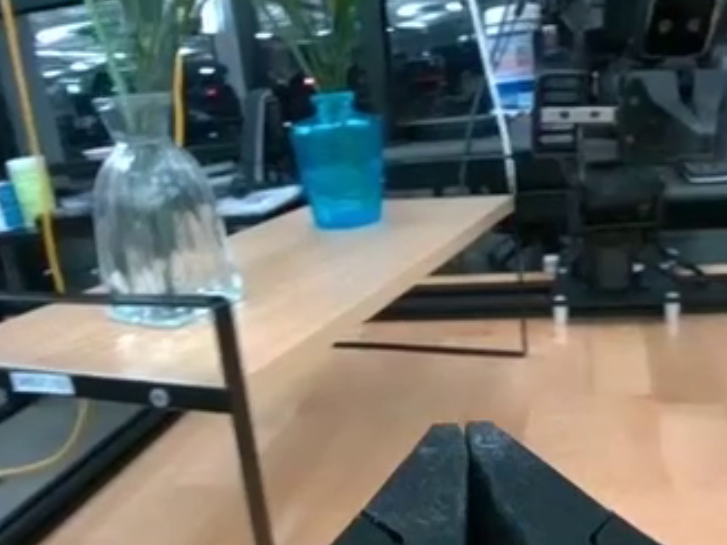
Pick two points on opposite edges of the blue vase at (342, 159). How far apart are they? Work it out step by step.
Actual size ≈ 6.3 cm
Endpoints: (299, 161), (381, 158)
Size in pixels = sqrt((381 - 299)^2 + (161 - 158)^2) = 82 px
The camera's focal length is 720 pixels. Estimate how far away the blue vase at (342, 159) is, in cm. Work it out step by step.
Distance = focal length * actual size / size in pixels = 720 * 6.3 / 82 = 55.3 cm
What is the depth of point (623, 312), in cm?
73.7
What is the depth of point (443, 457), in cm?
9.1
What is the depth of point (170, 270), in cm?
36.1
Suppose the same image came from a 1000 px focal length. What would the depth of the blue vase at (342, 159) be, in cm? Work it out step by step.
Distance = focal length * actual size / size in pixels = 1000 * 6.3 / 82 = 76.8 cm
